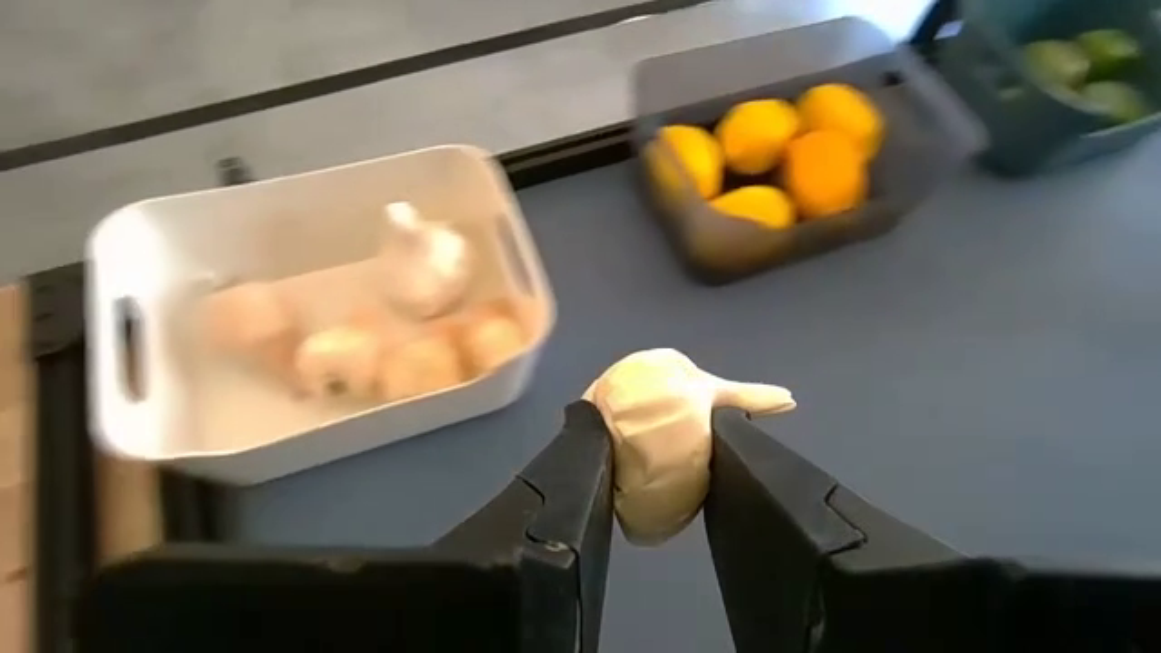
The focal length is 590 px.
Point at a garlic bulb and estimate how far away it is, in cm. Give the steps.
Location: (425, 251)
Opposite edges: (418, 317), (431, 221)
Size in the image = √((431 - 418)² + (317 - 221)²) = 97 px
Actual size ≈ 5.5 cm
Distance from the camera = focal length · actual size / size in the image = 590 · 5.5 / 97 = 33.5 cm
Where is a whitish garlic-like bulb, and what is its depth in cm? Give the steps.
Location: (336, 360)
Opposite edges: (294, 360), (378, 363)
Size in the image = √((378 - 294)² + (363 - 360)²) = 84 px
Actual size ≈ 4.1 cm
Distance from the camera = focal length · actual size / size in the image = 590 · 4.1 / 84 = 28.8 cm
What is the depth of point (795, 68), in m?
0.429
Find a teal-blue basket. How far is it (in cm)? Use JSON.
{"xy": [1049, 135], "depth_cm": 41.1}
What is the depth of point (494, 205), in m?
0.330
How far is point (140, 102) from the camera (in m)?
1.525
